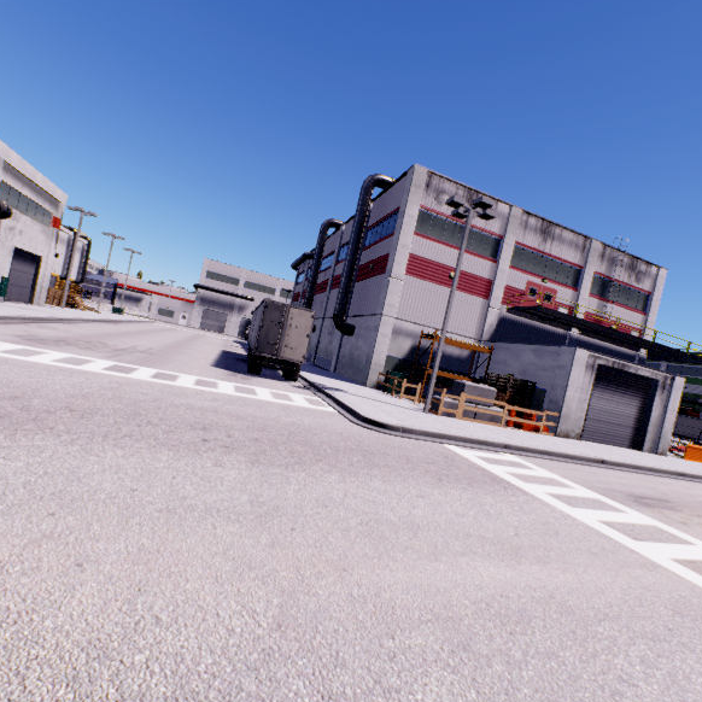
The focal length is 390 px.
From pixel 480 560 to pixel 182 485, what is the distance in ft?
13.5

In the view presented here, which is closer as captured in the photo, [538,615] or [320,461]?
[538,615]

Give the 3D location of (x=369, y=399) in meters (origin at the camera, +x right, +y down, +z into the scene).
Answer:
(0.90, 2.36, 18.42)

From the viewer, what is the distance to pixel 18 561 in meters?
3.17

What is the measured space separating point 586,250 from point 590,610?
107ft

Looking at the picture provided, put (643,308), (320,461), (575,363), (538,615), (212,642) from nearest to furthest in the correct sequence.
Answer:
1. (212,642)
2. (538,615)
3. (320,461)
4. (575,363)
5. (643,308)

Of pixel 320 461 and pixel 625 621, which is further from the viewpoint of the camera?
pixel 320 461

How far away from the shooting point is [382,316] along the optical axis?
83.6 ft

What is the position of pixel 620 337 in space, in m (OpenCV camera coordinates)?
(19.80, -0.99, 28.29)

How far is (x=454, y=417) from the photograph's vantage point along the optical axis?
18631 millimetres

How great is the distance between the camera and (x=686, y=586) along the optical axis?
558 cm

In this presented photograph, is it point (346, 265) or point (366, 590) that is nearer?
point (366, 590)

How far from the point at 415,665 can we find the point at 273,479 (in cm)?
372

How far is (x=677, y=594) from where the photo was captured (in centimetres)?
527

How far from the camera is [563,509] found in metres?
8.15

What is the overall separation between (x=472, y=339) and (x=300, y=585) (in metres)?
26.2

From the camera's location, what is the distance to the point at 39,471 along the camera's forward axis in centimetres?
480

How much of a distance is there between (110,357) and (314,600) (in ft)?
50.0

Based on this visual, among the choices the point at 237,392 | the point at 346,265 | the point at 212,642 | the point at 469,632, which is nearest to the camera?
the point at 212,642

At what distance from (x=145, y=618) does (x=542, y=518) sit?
22.7ft

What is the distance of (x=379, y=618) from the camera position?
135 inches

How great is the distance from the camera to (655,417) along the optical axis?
75.4 feet

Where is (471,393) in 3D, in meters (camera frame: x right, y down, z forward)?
(5.89, 2.12, 18.84)
